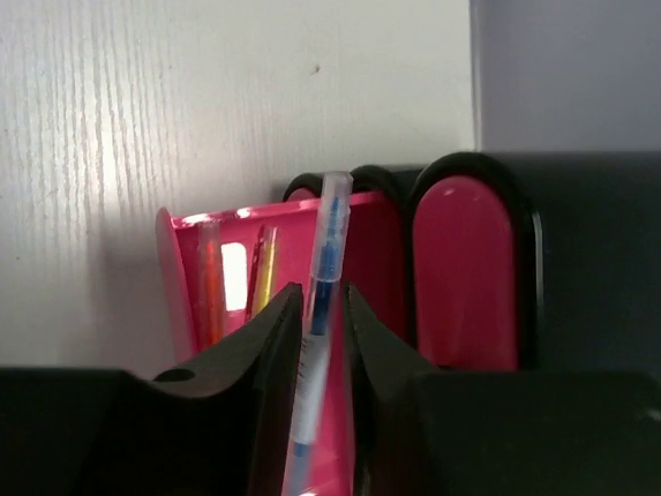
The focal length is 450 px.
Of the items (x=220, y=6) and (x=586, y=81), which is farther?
(x=586, y=81)

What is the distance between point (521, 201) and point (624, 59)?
0.808 feet

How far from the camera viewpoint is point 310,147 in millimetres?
314

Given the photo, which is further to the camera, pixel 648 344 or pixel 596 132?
pixel 596 132

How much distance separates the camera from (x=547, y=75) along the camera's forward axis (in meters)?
0.366

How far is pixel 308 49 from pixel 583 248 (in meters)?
0.225

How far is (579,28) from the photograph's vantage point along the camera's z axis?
0.341m

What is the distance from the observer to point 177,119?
0.262 m

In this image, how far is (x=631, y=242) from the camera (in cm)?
19.5

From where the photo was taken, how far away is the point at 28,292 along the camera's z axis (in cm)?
22.7

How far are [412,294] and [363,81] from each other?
0.198 meters

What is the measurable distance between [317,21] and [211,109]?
0.104 metres

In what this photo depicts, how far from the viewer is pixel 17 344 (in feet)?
0.739

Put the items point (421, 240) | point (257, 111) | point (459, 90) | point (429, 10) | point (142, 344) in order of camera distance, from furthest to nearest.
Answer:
point (459, 90) → point (429, 10) → point (257, 111) → point (142, 344) → point (421, 240)

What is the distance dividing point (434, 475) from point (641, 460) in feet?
0.046

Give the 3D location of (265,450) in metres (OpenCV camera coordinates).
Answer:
(-0.011, 0.034, 0.076)

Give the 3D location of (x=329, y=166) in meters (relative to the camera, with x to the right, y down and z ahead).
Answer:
(-0.001, -0.058, 0.324)

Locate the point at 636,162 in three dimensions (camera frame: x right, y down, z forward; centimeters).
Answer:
(15.7, -4.4, 22.6)

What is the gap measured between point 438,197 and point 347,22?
0.205 metres

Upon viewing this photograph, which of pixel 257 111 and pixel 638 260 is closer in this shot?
pixel 638 260

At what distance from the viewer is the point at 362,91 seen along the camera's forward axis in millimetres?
337

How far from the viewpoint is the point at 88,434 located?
31mm

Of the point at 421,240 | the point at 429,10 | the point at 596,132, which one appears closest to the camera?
the point at 421,240
